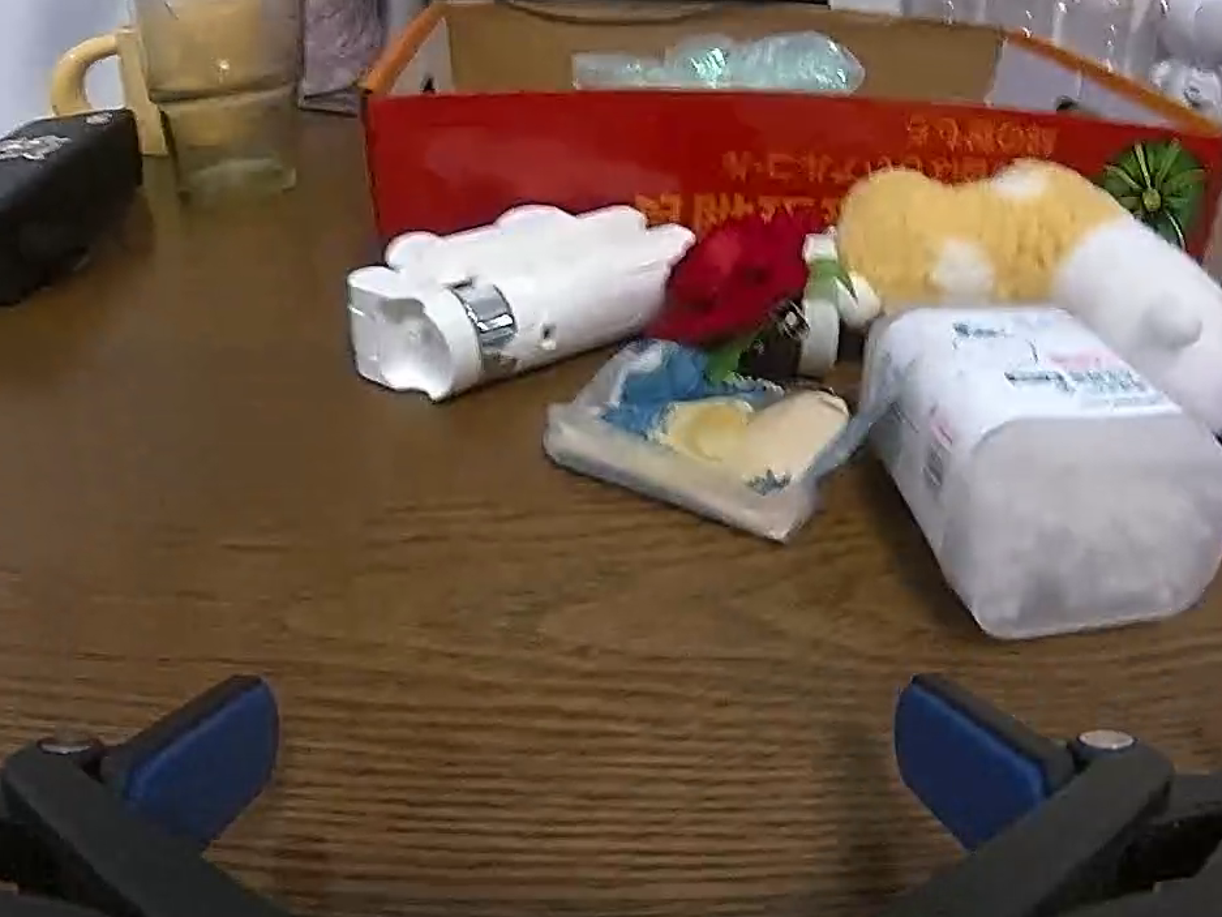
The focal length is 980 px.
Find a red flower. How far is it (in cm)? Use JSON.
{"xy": [736, 279], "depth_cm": 25.6}
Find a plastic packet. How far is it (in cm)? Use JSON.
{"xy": [703, 449], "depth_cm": 22.4}
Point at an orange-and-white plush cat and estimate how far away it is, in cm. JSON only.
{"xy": [1029, 253], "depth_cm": 26.2}
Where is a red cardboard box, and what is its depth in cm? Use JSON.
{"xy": [794, 181], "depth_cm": 31.8}
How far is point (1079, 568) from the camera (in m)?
0.18
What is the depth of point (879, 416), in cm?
21.5
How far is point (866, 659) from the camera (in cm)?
18.8
